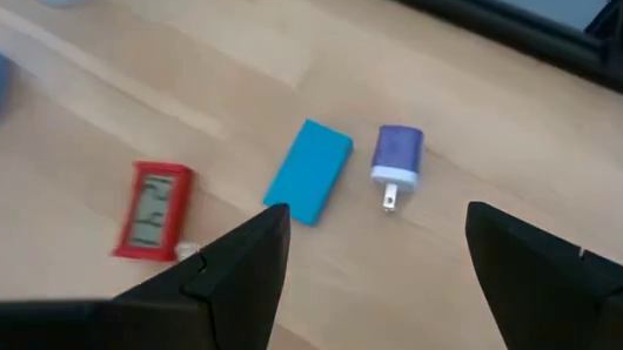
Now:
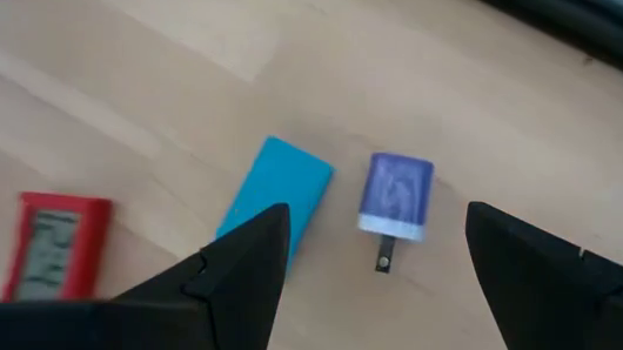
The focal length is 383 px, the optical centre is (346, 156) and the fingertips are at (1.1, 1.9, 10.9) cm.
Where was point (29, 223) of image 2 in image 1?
[140, 183]
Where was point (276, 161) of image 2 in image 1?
[311, 137]
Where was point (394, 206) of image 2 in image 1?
[396, 159]
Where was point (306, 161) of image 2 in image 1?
[332, 135]
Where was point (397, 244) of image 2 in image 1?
[400, 188]
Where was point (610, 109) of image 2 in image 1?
[558, 98]
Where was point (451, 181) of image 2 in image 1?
[444, 152]
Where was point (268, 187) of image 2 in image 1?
[306, 156]
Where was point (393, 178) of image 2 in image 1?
[394, 141]
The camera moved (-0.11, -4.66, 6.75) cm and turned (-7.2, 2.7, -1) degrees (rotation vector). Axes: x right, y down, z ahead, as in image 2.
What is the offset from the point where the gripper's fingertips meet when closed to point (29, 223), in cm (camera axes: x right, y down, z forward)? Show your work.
Match in image 1: (140, 183)
Lens distortion: small
Corrected for the turn = (140, 183) rotated by (7.2, -2.7, 1) degrees = (116, 131)
Shift in y = 131 - 223 = -92 px
Pixels from centre = 131 - 156 = -25 px
Depth = (focal length * move down - pixels from centre * move ahead) / shift = (383 * (-4.66) - (-25) * 6.75) / (-92) = (-1784.78 - (-168.75)) / (-92) = -1616.03 / (-92) = 17.6 cm
Right of the camera ~ -14.8 cm
Down from the camera ~ 3.1 cm
Offset = (right, down, depth) - fingertips = (-14.8, 3.1, 17.6) - (1.1, 1.9, 10.9) = (-15.9, 1.2, 6.7) cm
Is that point where the fingertips would close? no
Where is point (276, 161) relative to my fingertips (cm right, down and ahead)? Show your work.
Match in image 1: (311, 137)
Lens distortion: small
Corrected for the turn = (311, 137) rotated by (7.2, -2.7, 1) degrees = (293, 87)
Shift in y = 87 - 161 = -74 px
Pixels from centre = 87 - 156 = -69 px
Depth = (focal length * move down - pixels from centre * move ahead) / shift = (383 * (-4.66) - (-69) * 6.75) / (-74) = (-1784.78 - (-465.75)) / (-74) = -1319.03 / (-74) = 17.8 cm
Right of the camera = (x - centre x) * depth / focal length = (276 - 346) * 17.8 / 383 = -3.3 cm
Down from the camera = (y - centre y) * depth / focal length = (161 - 156) * 17.8 / 383 = 0.2 cm
Offset = (right, down, depth) - fingertips = (-3.3, 0.2, 17.8) - (1.1, 1.9, 10.9) = (-4.4, -1.7, 6.9) cm
Is that point where the fingertips would close? no
